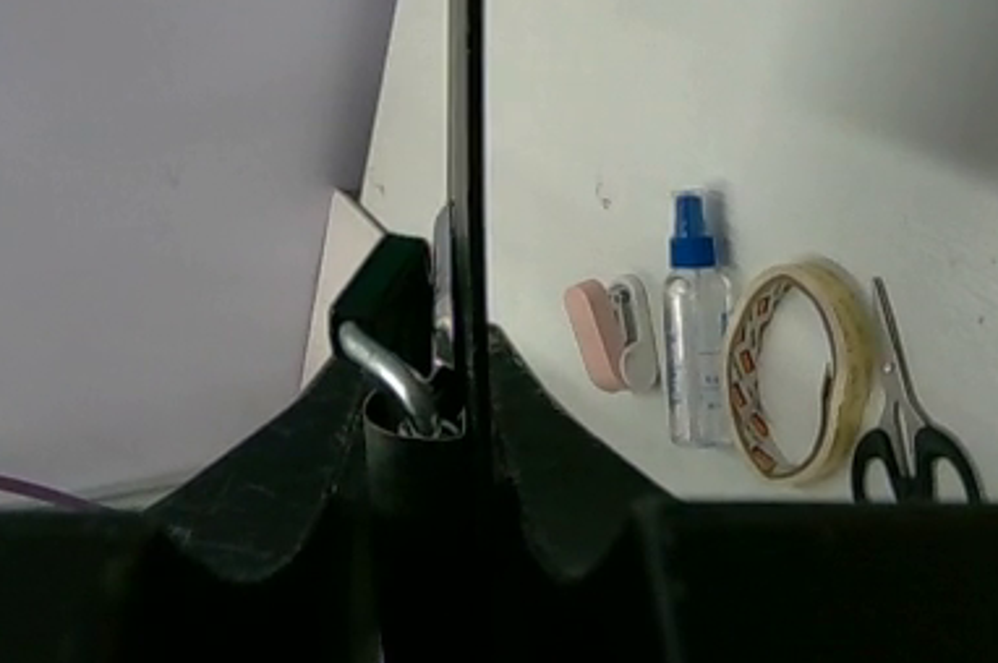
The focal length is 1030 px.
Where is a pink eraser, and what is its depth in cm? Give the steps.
Position in the image: (589, 309)
Edges: (581, 282), (617, 391)
Size in pixels = sqrt((617 - 581)**2 + (391 - 282)**2) = 115 px
Actual size ~ 6.3 cm
Distance from the camera = focal length * actual size / size in pixels = 1030 * 6.3 / 115 = 56.4 cm
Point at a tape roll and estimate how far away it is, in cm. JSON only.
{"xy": [821, 283], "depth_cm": 46.9}
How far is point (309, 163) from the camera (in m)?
0.880
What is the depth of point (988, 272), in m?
0.413
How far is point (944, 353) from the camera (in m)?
0.430
